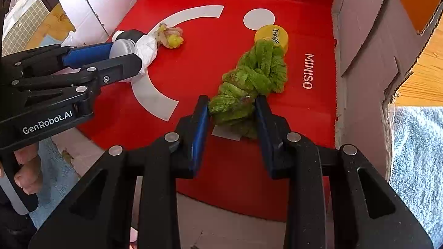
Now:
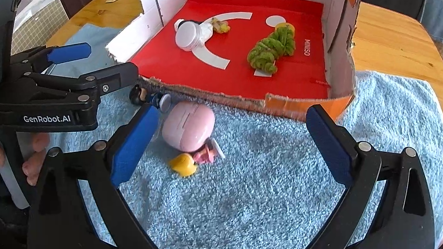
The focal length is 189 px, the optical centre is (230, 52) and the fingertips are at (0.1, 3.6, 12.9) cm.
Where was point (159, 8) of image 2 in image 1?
[96, 16]
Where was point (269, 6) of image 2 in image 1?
out of view
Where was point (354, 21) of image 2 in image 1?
[411, 60]
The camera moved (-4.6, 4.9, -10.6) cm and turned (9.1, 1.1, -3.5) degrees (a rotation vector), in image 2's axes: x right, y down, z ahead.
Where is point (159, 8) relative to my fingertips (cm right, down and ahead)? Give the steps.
In image 1: (96, 16)
Lens distortion: too large to triangulate
Depth by eye ≈ 29.8 cm
Right of the camera ≈ -12.2 cm
Down from the camera ≈ -7.5 cm
From the fingertips = (right, down, depth) - fingertips = (-12.2, -7.5, 29.8) - (0.1, 3.6, 12.9) = (-12.3, -11.1, 16.9) cm
If I closed now, would that point be between the fingertips? no
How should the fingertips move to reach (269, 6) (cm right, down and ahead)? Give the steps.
In image 1: out of view, so can't triangulate
Depth by eye ≈ 32.3 cm
Right of the camera ≈ 6.8 cm
Down from the camera ≈ -8.1 cm
From the fingertips = (right, down, depth) - fingertips = (6.8, -8.1, 32.3) - (0.1, 3.6, 12.9) = (6.7, -11.7, 19.4) cm
If I closed now, would that point be between the fingertips? no
